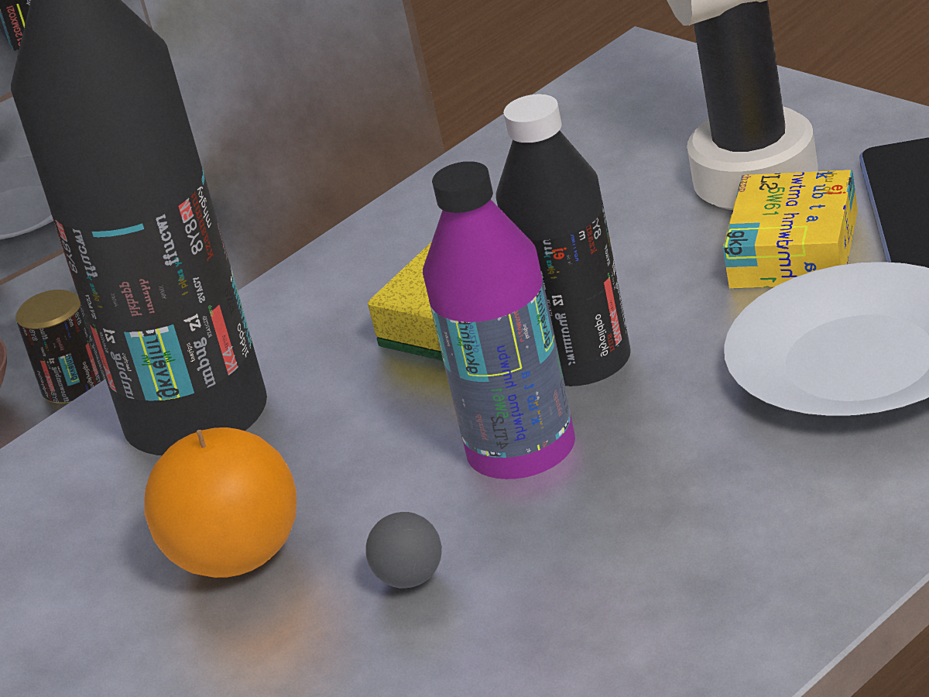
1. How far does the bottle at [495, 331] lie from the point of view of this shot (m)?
Approx. 1.38 m
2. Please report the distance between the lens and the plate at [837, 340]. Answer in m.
Approx. 1.47 m
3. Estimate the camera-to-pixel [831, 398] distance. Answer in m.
Approx. 1.43 m
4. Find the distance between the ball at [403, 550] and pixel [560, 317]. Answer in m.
Approx. 0.19 m
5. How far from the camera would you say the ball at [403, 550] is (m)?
Approx. 1.34 m
